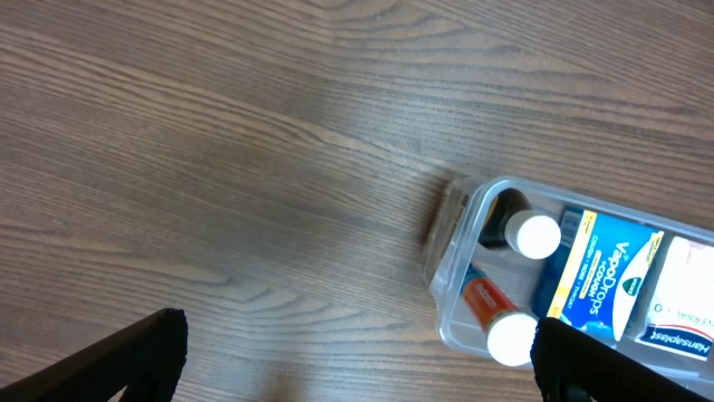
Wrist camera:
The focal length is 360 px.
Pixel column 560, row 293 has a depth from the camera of 335 mm.
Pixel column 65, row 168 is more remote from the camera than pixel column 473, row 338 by 44 mm.
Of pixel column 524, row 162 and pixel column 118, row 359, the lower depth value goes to pixel column 118, row 359.
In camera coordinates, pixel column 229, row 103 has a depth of 317 mm.
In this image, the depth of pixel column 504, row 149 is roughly 342 mm.
